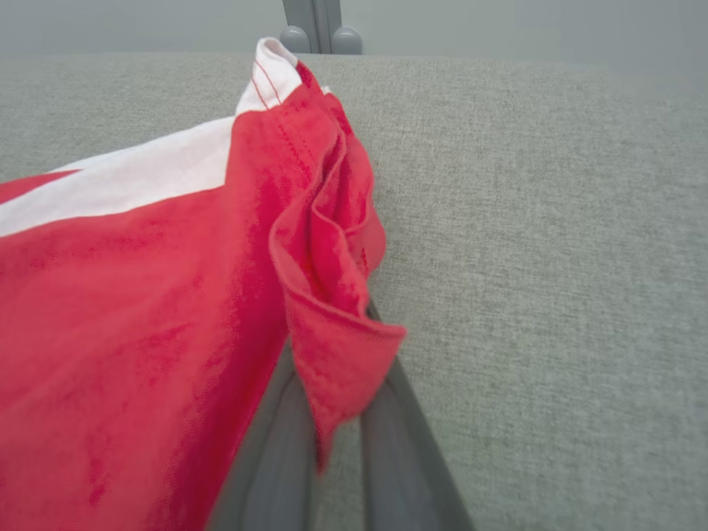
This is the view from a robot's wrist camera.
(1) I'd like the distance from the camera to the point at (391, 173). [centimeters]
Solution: 15.8 cm
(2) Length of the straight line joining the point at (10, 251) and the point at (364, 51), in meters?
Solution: 0.493 m
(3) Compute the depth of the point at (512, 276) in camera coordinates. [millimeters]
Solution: 130 mm
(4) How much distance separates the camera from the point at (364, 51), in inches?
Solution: 19.5 in
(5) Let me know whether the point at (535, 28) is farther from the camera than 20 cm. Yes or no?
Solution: Yes
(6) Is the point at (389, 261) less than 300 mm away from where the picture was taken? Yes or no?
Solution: Yes
